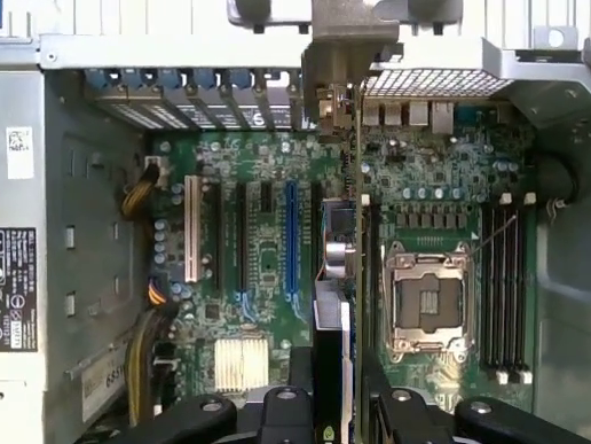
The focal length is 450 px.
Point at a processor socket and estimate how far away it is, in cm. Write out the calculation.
Pixel: (427, 287)
Edge pixels: (427, 253), (429, 352)
Apparent size = sqrt((429 - 427)^2 + (352 - 253)^2) = 99 px
Physical size: about 8.3 cm
Depth = focal length * physical size / apparent size = 450 * 8.3 / 99 = 37.7 cm
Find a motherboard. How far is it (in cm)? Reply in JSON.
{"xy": [241, 197], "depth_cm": 37.1}
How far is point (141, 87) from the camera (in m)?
0.264
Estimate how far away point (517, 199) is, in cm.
37.1
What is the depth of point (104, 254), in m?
0.303
